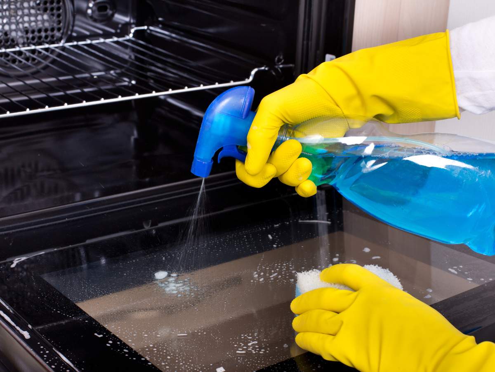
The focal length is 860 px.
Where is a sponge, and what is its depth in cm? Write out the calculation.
Position in the image: (315, 282)
Edge pixels: (296, 282), (396, 277)
Apparent size = sqrt((396 - 296)^2 + (282 - 277)^2) = 100 px
True size: about 10.1 cm
Distance = focal length * true size / apparent size = 860 * 10.1 / 100 = 86.9 cm
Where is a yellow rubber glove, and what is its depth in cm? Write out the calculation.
Position in the image: (357, 95)
Edge pixels: (236, 166), (450, 57)
Apparent size = sqrt((450 - 236)^2 + (166 - 57)^2) = 240 px
True size: about 24.5 cm
Distance = focal length * true size / apparent size = 860 * 24.5 / 240 = 87.8 cm
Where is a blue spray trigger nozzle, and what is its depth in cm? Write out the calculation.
Position in the image: (224, 129)
Edge pixels: (198, 175), (247, 86)
Apparent size = sqrt((247 - 198)^2 + (175 - 86)^2) = 102 px
True size: about 9.7 cm
Distance = focal length * true size / apparent size = 860 * 9.7 / 102 = 81.8 cm
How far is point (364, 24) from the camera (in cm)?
103.2
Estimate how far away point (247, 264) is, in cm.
91.0
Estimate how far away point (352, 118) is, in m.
0.893
